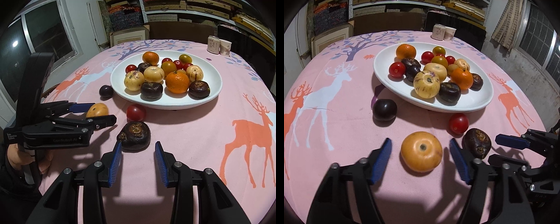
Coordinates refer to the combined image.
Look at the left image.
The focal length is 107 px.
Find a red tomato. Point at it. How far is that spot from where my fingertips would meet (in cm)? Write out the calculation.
Where the fingertips would meet: pixel (139, 146), depth ~ 12.9 cm
Red tomato: pixel (136, 113), depth ~ 16.1 cm
Ahead = object depth - fingertip depth = 16.1 - 12.9 = 3.2 cm
Right of the fingertips ~ -0.5 cm
Down from the fingertips ~ -4.3 cm
Straight-line distance = sqrt(ahead**2 + right**2 + down**2) = sqrt(3.2**2 + (-0.5)**2 + (-4.3)**2) = 5.4 cm
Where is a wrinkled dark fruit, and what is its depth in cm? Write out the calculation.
Position in the image: (134, 135)
Edges: (117, 136), (150, 136)
Apparent size = 150 - 117 = 33 px
Real size ~ 4.5 cm
Distance = focal length * real size / apparent size = 107 * 4.5 / 33 = 14.6 cm
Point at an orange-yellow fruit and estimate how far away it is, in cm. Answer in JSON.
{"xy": [97, 110], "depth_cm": 16.1}
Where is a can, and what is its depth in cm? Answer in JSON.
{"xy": [213, 43], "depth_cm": 31.7}
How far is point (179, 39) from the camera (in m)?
0.994
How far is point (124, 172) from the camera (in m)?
0.127
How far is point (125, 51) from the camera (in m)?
0.464
